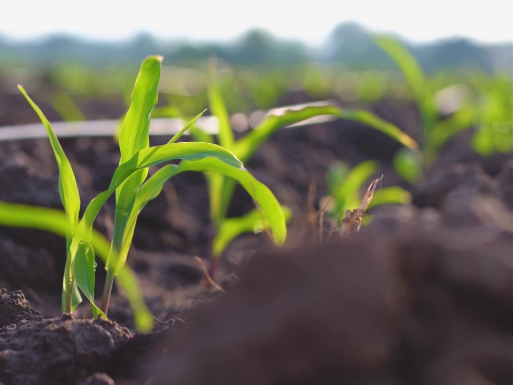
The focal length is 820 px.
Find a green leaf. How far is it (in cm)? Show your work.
Location: (66, 201)
Edges: (23, 87), (72, 309)
Size in the image = √((72 - 23)² + (309 - 87)²) = 227 px
True size ≈ 13.8 cm
Depth = focal length × true size / size in the image = 820 × 13.8 / 227 = 49.9 cm
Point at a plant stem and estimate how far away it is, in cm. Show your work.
Location: (68, 285)
Edges: (68, 312), (70, 253)
Size in the image = √((70 - 68)² + (312 - 253)²) = 59 px
True size ≈ 3.7 cm
Depth = focal length × true size / size in the image = 820 × 3.7 / 59 = 51.4 cm
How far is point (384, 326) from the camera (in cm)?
33.7
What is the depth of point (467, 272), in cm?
34.3
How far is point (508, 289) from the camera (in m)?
0.34
